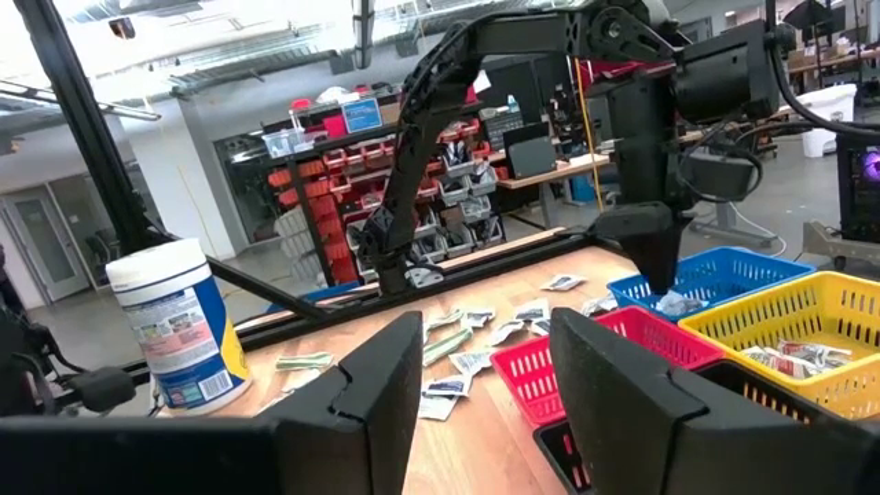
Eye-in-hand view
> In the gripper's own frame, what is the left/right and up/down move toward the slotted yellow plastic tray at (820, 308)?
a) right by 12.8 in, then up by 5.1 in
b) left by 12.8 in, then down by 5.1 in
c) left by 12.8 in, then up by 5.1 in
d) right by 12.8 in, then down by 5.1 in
d
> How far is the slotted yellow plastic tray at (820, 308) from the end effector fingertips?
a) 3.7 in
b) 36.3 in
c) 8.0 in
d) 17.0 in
d
